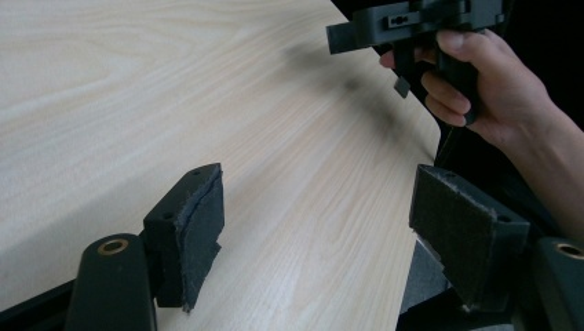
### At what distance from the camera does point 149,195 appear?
It's about 144 mm away.

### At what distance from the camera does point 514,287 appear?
It's about 69 mm away.

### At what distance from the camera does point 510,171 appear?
It's about 367 mm away.

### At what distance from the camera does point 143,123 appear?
It's about 160 mm away.

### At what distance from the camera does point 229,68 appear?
It's about 220 mm away.

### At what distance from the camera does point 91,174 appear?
It's about 134 mm away.

